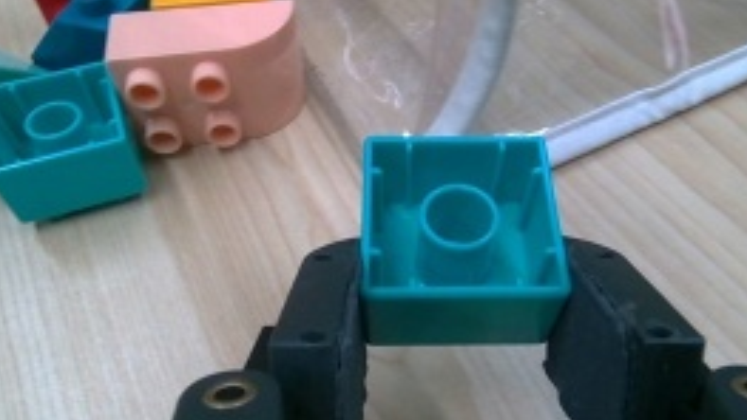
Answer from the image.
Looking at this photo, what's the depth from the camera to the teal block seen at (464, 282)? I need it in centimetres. 9.8cm.
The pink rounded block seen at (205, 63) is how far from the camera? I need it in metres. 0.154m.
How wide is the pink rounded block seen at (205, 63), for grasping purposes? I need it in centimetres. 4.8cm.
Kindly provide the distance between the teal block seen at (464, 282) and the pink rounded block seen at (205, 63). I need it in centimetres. 9.7cm.
